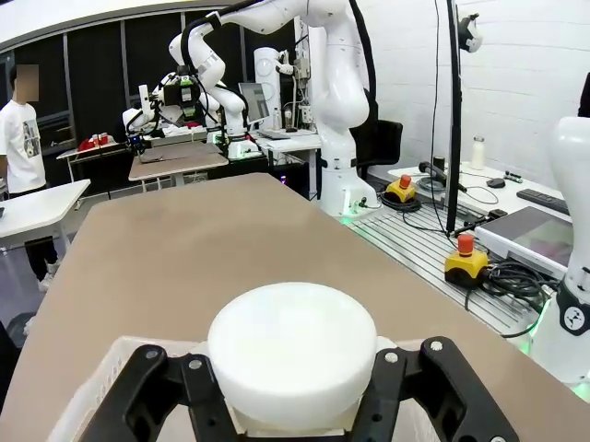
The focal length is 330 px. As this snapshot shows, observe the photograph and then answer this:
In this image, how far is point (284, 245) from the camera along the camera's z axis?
23.81 inches

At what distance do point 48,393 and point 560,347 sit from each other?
0.69m

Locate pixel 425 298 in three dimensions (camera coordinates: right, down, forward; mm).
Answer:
(179, 98, 422)

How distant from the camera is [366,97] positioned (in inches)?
37.26

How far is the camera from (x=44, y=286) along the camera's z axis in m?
1.92

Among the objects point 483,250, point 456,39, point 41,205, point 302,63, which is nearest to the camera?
point 456,39

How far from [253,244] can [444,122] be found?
294.4cm

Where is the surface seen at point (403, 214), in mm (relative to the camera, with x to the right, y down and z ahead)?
(363, -43, 1063)

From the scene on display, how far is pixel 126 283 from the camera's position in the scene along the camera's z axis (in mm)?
499

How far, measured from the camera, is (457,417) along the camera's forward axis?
0.07 metres

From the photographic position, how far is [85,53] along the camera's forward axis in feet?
11.10

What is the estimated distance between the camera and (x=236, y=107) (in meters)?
1.92

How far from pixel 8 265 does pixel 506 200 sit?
3.89m

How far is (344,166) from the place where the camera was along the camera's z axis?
1.00 metres

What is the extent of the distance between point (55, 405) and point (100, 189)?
15.207 feet

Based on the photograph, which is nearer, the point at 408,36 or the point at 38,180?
the point at 38,180

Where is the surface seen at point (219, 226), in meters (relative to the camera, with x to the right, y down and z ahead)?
(-0.158, -0.002, 0.704)

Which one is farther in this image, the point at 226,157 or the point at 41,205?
the point at 226,157

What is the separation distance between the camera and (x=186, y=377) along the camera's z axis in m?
0.09

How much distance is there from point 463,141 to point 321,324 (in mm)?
3155

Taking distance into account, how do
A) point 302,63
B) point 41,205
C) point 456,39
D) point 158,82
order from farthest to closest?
1. point 302,63
2. point 158,82
3. point 41,205
4. point 456,39

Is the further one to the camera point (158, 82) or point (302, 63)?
point (302, 63)

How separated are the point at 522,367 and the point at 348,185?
79.4cm
